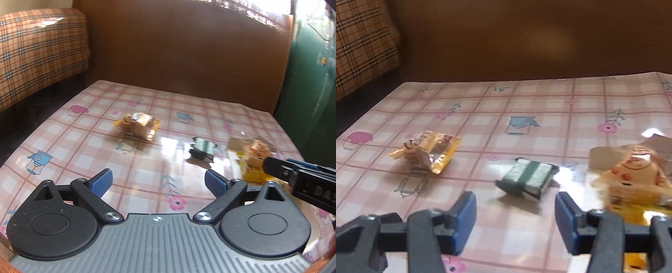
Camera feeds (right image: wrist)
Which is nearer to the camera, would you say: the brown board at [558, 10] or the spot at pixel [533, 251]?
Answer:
The spot at pixel [533, 251]
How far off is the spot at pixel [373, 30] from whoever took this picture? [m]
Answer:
0.983 m
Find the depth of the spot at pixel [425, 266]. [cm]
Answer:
6.4 cm
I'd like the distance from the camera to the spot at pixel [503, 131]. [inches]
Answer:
18.5 in
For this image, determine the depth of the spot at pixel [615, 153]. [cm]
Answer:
34.9 cm
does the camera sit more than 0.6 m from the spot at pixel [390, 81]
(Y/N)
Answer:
Y
